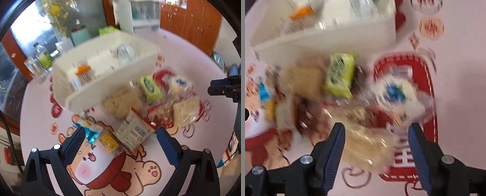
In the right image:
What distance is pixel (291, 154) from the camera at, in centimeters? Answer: 26.7 cm.
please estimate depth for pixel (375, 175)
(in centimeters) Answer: 22.3 cm.
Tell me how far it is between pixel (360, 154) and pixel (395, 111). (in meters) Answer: 0.068 m.
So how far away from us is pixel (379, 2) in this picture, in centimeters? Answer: 28.1 cm.
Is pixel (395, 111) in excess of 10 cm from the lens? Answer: Yes.
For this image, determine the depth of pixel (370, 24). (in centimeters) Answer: 22.8 cm.
